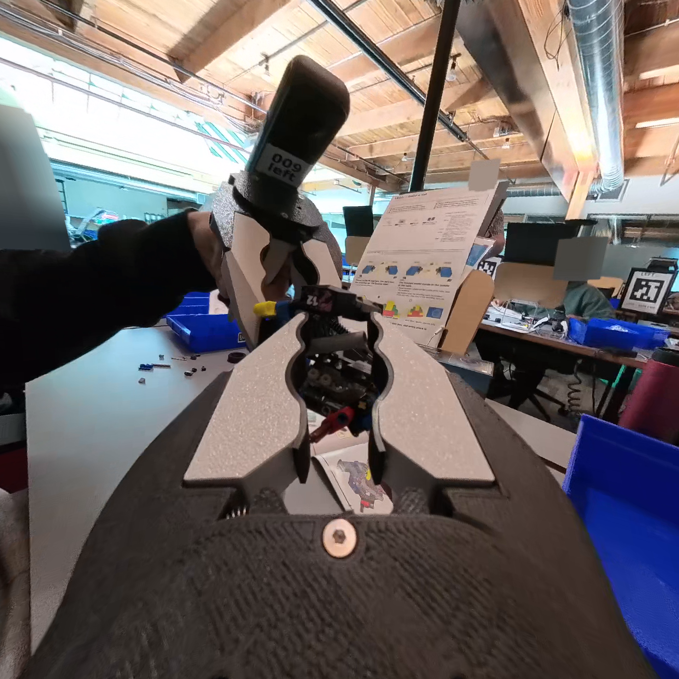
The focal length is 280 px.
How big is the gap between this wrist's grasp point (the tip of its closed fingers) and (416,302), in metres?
0.508

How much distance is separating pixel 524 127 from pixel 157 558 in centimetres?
420.3

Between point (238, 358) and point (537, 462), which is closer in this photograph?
point (537, 462)

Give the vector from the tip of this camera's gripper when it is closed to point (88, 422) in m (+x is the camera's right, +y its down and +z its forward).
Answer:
(-0.375, 0.138, 0.274)

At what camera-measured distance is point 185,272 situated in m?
0.285

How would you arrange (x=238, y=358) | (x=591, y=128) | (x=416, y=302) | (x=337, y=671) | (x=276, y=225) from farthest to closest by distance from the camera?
(x=591, y=128)
(x=238, y=358)
(x=416, y=302)
(x=276, y=225)
(x=337, y=671)

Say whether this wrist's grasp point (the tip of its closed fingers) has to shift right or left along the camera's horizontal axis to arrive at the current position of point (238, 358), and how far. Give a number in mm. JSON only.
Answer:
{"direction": "left", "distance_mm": 245}

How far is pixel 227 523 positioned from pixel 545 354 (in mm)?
1900

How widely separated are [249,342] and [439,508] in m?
0.124

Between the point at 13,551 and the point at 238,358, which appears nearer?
the point at 13,551

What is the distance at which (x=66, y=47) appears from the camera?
3.595 meters

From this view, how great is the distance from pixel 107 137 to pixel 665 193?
30.911ft

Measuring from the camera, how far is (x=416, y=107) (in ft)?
14.582

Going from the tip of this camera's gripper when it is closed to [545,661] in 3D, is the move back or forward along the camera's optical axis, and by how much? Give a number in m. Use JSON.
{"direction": "back", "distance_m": 0.115}

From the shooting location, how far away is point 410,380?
0.090 metres

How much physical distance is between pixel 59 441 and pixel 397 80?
4.484 m

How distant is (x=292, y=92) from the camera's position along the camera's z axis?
0.575 ft

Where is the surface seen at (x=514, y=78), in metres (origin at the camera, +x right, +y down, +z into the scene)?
(1.547, -2.305, 2.514)

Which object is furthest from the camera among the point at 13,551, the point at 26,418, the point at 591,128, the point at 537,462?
the point at 591,128

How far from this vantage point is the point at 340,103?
0.599 feet

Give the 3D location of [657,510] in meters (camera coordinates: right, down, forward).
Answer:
(0.431, 0.232, 0.386)

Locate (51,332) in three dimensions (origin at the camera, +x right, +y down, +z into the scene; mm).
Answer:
(-282, -7, 279)

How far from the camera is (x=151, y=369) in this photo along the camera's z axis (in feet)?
2.007

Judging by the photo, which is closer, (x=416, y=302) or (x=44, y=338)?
(x=44, y=338)

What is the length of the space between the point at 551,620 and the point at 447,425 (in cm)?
3.8

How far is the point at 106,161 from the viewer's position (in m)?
4.831

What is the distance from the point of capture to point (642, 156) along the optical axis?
177.54 inches
